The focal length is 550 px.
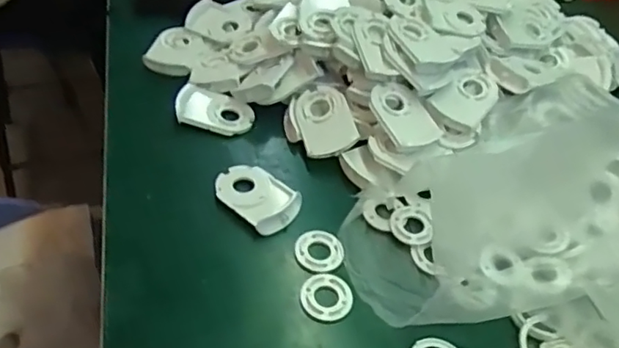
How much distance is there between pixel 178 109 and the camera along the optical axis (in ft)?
1.959

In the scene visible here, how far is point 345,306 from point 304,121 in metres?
0.217

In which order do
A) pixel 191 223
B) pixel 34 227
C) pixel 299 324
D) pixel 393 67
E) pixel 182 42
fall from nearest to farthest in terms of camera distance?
pixel 299 324, pixel 191 223, pixel 393 67, pixel 182 42, pixel 34 227

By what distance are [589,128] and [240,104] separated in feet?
1.228

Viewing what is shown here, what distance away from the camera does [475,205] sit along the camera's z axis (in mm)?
534

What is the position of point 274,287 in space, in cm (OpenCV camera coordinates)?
(-3.0, 9.7, 47.3)

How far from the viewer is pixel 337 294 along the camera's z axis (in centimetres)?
47.7

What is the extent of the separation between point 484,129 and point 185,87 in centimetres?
33.2

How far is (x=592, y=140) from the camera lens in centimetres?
56.8

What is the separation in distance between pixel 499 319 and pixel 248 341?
0.216 meters

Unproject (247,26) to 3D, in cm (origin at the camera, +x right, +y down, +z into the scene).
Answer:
(-8.0, -19.0, 70.7)

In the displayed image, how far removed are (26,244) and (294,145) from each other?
76.6 cm

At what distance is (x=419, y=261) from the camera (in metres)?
0.514

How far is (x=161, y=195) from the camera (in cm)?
51.4

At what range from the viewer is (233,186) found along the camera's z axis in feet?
1.776

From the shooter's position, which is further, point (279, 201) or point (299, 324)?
point (279, 201)

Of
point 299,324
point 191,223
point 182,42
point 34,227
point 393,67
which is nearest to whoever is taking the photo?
point 299,324

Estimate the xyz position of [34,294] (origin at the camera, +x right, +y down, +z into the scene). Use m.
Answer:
(-0.514, 0.226, 1.030)

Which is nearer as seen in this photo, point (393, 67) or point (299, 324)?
point (299, 324)

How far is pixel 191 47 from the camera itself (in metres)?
0.689

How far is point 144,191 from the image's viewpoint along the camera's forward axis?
0.514 metres

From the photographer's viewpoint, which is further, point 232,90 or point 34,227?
point 34,227

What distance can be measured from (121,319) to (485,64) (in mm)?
464
